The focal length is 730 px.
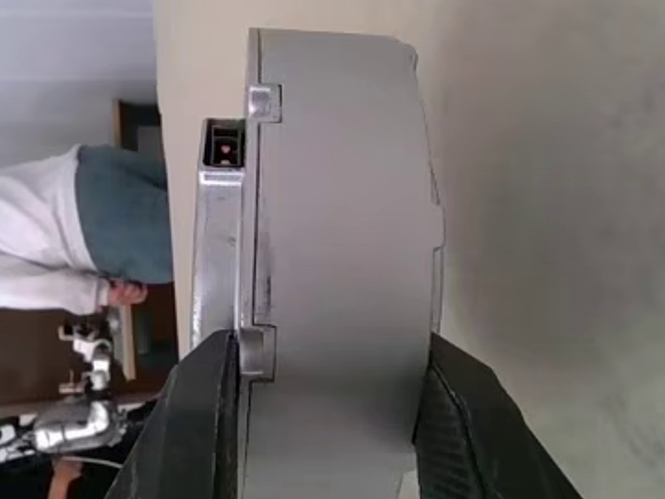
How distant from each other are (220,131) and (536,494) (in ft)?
0.209

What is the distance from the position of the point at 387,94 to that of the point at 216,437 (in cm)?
5.2

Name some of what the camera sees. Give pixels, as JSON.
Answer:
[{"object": "thinner lid", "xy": [220, 247]}]

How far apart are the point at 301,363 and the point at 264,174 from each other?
24mm

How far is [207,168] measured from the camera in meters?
0.100

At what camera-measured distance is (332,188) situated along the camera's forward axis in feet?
0.297

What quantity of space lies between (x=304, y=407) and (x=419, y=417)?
0.014 m

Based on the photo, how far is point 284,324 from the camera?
0.285ft

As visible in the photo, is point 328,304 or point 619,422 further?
point 619,422

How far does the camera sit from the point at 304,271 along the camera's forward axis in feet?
0.287

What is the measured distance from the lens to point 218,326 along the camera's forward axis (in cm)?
9.5

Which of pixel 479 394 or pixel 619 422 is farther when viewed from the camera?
pixel 619 422

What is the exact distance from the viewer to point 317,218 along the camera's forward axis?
8.9 centimetres

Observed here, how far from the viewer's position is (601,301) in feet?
0.408

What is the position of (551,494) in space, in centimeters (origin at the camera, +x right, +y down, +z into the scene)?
(2.1, 2.4, 7.3)

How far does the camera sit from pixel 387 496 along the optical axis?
100mm

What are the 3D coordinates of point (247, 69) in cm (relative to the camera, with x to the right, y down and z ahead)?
(-1.2, -2.6, 10.1)
